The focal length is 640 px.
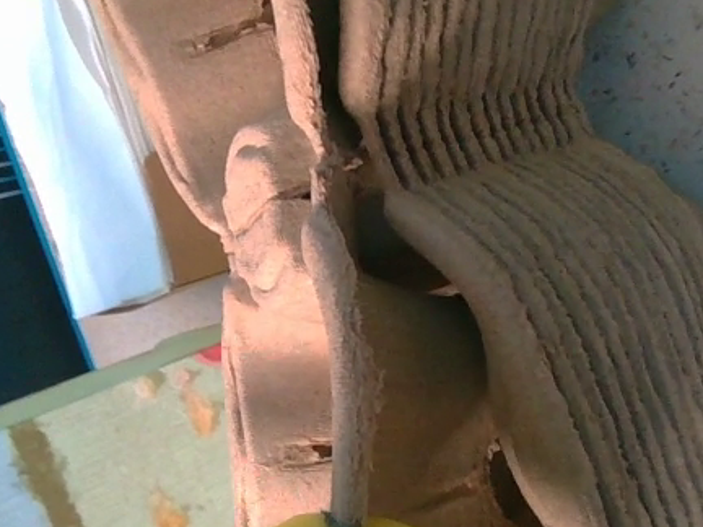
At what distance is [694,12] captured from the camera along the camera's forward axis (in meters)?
0.153

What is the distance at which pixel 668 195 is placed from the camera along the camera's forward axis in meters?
0.127

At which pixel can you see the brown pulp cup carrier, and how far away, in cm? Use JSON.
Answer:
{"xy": [534, 243], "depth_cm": 10.6}

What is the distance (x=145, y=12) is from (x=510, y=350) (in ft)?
0.489

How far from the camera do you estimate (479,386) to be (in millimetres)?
112

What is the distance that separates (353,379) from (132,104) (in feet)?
0.816

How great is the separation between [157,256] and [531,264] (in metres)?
0.230

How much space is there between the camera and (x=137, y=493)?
0.227 metres

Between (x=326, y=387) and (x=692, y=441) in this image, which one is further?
(x=326, y=387)

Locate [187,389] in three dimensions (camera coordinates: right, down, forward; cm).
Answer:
(-6.4, 5.0, 24.6)

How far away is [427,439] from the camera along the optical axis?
0.104 metres

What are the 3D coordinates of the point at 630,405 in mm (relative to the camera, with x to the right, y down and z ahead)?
(47, 24, 105)

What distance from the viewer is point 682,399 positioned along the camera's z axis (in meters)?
0.112

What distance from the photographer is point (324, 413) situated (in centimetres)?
16.4

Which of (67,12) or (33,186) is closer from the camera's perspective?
(67,12)

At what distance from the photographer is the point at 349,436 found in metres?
0.083

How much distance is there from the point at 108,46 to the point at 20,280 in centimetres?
57.6

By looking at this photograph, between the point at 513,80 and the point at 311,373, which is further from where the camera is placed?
the point at 311,373
